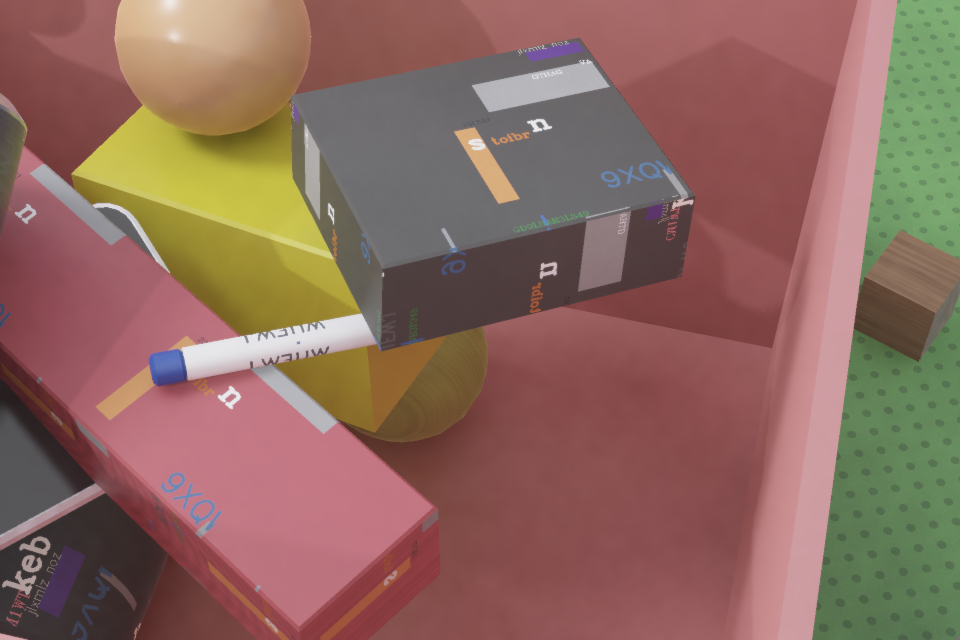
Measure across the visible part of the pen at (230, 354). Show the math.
True span ~ 5.6 cm
Edges: (150, 370), (368, 328)
Apparent span = sqrt((368 - 150)**2 + (370 - 328)**2) = 222 px
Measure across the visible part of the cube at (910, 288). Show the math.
True span ~ 4.0 cm
Edges: (883, 343), (933, 246)
Apparent span = sqrt((933 - 883)**2 + (343 - 246)**2) = 109 px
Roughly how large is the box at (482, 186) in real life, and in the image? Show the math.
True span ~ 9.2 cm
Edges: (318, 227), (656, 144)
Apparent span = sqrt((656 - 318)**2 + (227 - 144)**2) = 348 px
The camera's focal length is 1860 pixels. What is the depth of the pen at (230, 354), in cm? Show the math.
Depth = focal length * true span / apparent span = 1860 * 5.6 / 222 = 46.9 cm
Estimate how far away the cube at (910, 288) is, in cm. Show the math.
Depth = focal length * true span / apparent span = 1860 * 4.0 / 109 = 68.3 cm
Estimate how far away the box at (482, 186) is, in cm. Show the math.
Depth = focal length * true span / apparent span = 1860 * 9.2 / 348 = 49.2 cm
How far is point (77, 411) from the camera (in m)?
0.47
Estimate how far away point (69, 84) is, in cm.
65.9
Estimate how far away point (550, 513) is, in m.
0.63
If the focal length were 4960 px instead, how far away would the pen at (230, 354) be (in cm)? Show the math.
Depth = focal length * true span / apparent span = 4960 * 5.6 / 222 = 125.1 cm
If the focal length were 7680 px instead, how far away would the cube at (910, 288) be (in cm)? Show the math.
Depth = focal length * true span / apparent span = 7680 * 4.0 / 109 = 281.8 cm
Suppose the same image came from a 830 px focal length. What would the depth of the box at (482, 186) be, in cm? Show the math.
Depth = focal length * true span / apparent span = 830 * 9.2 / 348 = 21.9 cm
